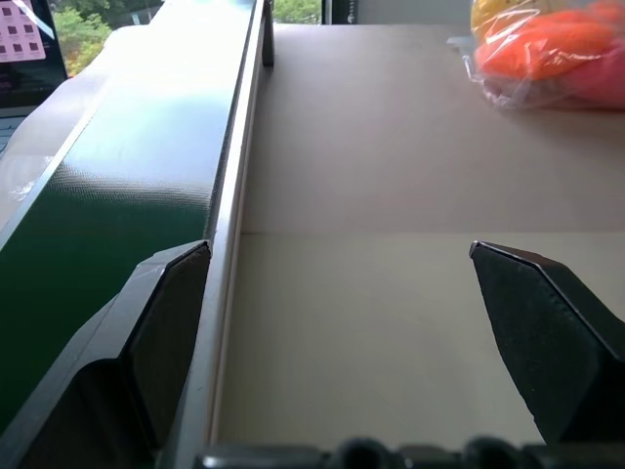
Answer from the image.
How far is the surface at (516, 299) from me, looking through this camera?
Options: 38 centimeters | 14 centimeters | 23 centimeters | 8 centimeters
8 centimeters
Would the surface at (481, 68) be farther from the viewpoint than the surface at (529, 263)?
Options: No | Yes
Yes
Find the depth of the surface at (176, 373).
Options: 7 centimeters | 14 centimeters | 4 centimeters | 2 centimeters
7 centimeters
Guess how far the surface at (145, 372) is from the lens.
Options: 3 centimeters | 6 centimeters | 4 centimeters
6 centimeters
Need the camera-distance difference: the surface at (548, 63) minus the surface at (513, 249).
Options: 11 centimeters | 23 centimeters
23 centimeters
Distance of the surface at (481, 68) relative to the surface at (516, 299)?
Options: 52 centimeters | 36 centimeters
36 centimeters
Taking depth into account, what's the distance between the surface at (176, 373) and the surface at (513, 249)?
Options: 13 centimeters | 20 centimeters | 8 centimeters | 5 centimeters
8 centimeters
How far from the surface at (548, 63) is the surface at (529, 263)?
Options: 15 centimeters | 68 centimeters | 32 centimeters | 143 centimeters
32 centimeters
